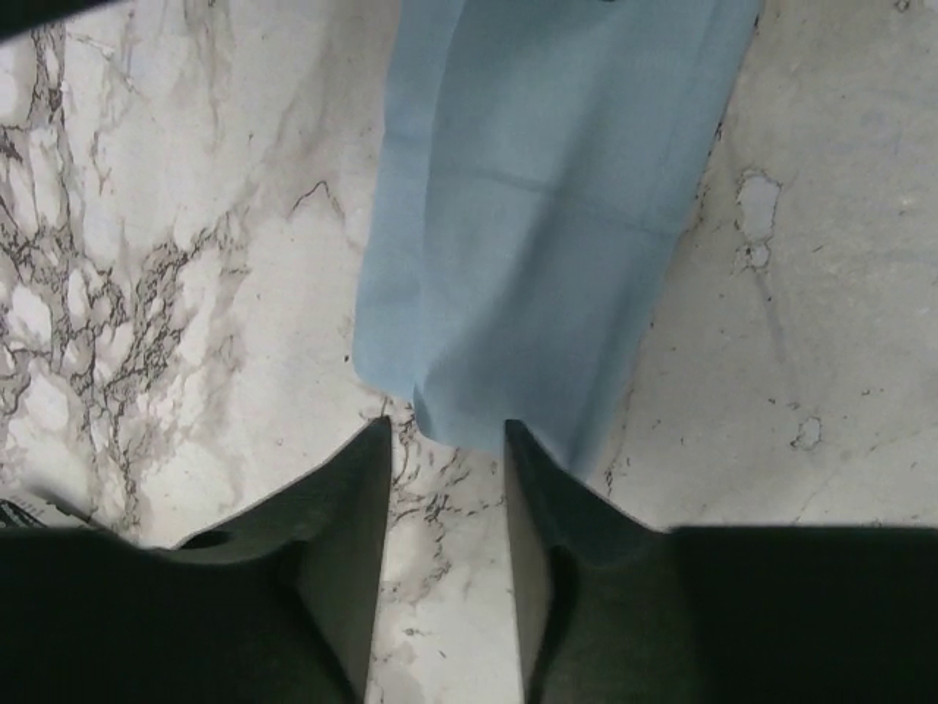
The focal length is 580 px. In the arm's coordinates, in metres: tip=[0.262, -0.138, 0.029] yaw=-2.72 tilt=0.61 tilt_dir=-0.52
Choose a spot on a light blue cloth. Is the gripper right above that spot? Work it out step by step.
Light blue cloth: pixel (545, 160)
Going straight down, the gripper lands at: (472, 404)
Error right in the image ≈ 0.019 m
Error up in the image ≈ 0.067 m
Image right, in the arm's axes = (cos(yaw), sin(yaw)) = (cos(-2.72), sin(-2.72)) = (-0.912, -0.409)
Image up, in the arm's axes = (-sin(yaw), cos(yaw)) = (0.409, -0.912)
Move = error right × image right + error up × image up = 0.019 × (-0.912, -0.409) + 0.067 × (0.409, -0.912) = (0.010, -0.069) m
New position = tip + move = (0.262, -0.138) + (0.010, -0.069) = (0.272, -0.207) m
Distance to move = √(0.010² + (-0.069)²) = 0.070 m
Lined up (within 0.02 m)? 0.070 ≥ 0.02, so no
